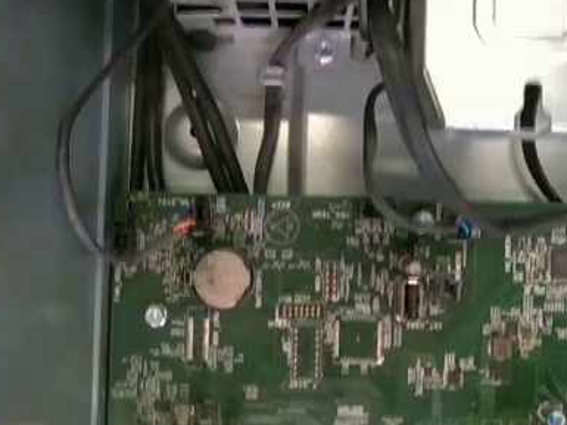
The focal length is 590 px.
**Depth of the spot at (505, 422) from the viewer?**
20.2 cm

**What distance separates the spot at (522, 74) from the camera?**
12.7 cm

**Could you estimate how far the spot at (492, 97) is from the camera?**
12.7 cm

